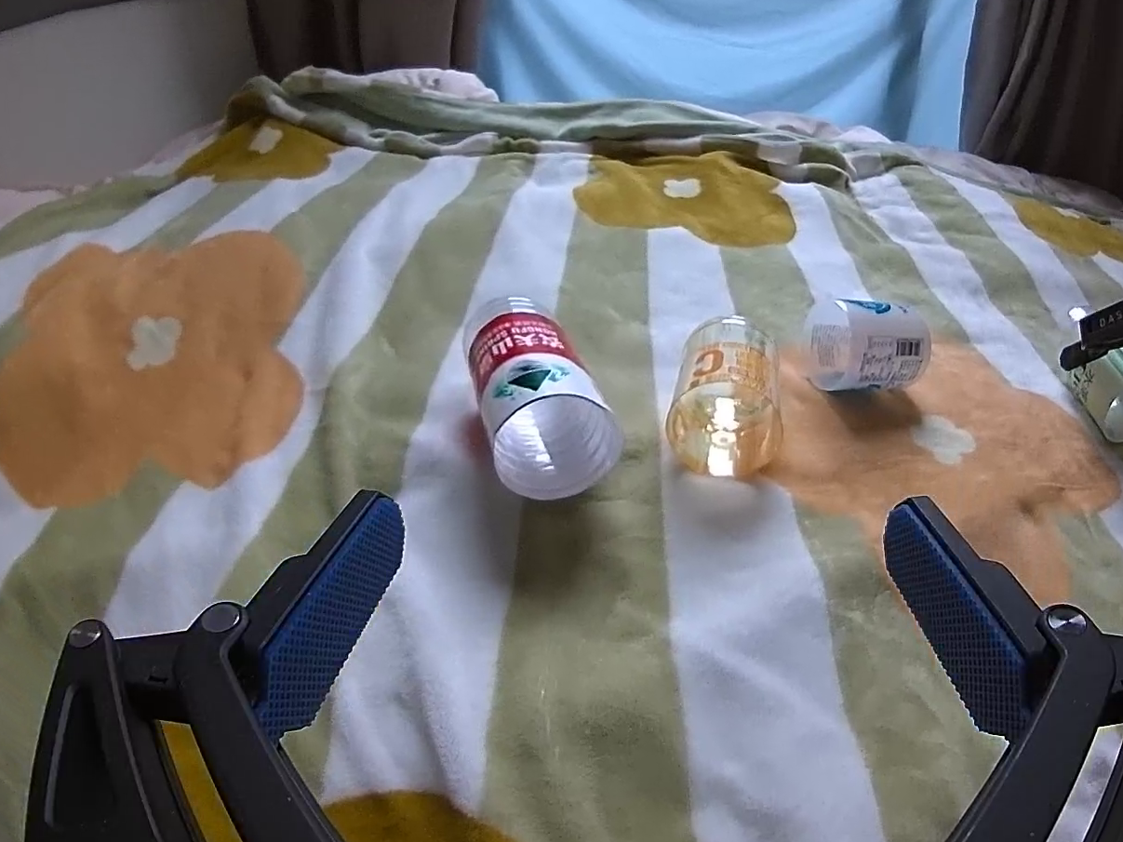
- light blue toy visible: no
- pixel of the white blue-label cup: [871, 343]
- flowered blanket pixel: [648, 697]
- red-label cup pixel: [541, 399]
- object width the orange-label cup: 5.7 cm
